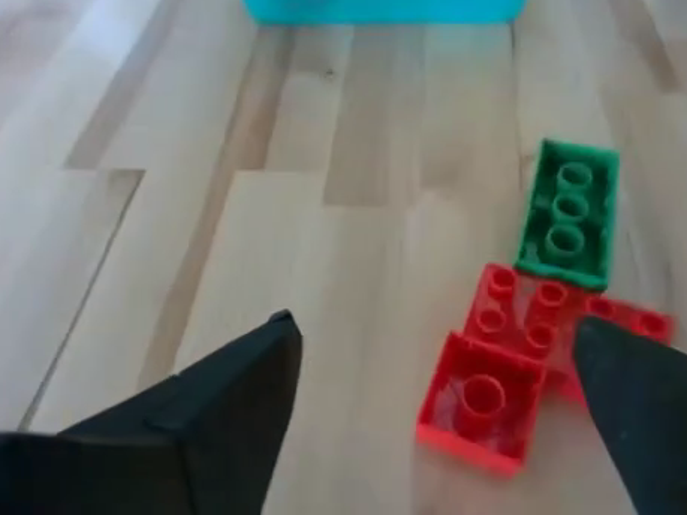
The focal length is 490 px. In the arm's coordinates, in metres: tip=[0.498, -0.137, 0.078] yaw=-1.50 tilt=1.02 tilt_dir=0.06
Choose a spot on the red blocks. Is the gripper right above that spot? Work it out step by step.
Red blocks: at (491, 381)
Going straight down, the gripper lands at: (428, 411)
Offset right in the image: about 0.020 m
Offset up in the image: about 0.009 m
Image right, in the arm's axes = (cos(yaw), sin(yaw)) = (cos(-1.50), sin(-1.50)) = (0.071, -0.997)
Image up, in the arm's axes = (-sin(yaw), cos(yaw)) = (0.997, 0.071)
Move = offset right * image right + offset up * image up = 0.020 * (0.071, -0.997) + 0.009 * (0.997, 0.071) = (0.010, -0.019) m
New position = tip + move = (0.498, -0.137) + (0.010, -0.019) = (0.508, -0.156) m
Distance to move = sqrt(0.010^2 + (-0.019)^2) = 0.021 m
Lined up (within 0.02 m)? 0.021 >= 0.02, so no
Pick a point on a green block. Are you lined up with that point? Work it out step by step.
Green block: at (568, 207)
Going straight down, the gripper lands at: (428, 411)
Offset right in the image: about 0.055 m
Offset up in the image: about 0.073 m
Image right, in the arm's axes = (cos(yaw), sin(yaw)) = (cos(-1.50), sin(-1.50)) = (0.071, -0.997)
Image up, in the arm's axes = (-sin(yaw), cos(yaw)) = (0.997, 0.071)
Move = offset right * image right + offset up * image up = 0.055 * (0.071, -0.997) + 0.073 * (0.997, 0.071) = (0.077, -0.050) m
New position = tip + move = (0.498, -0.137) + (0.077, -0.050) = (0.575, -0.187) m
Distance to move = sqrt(0.077^2 + (-0.050)^2) = 0.092 m
Lined up (within 0.02 m)? 0.092 >= 0.02, so no
